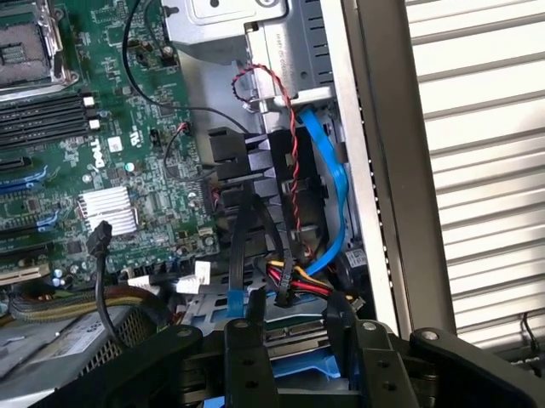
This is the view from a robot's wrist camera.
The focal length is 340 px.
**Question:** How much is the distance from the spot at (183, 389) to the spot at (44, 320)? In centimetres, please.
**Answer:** 20.3 cm.

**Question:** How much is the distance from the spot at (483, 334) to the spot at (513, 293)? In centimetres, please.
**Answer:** 5.9 cm.

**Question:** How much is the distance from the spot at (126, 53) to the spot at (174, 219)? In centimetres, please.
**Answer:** 15.7 cm.

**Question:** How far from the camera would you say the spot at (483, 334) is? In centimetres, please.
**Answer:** 38.3 cm.

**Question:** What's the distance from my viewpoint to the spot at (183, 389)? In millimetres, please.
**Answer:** 98 mm.

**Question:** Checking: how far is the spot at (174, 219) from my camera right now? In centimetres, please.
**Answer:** 32.6 cm.

